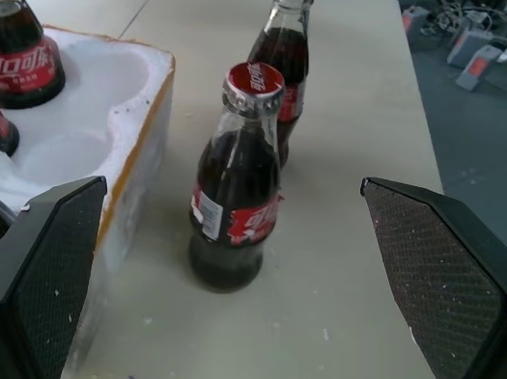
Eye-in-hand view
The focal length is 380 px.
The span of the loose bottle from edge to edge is 4.8 cm.
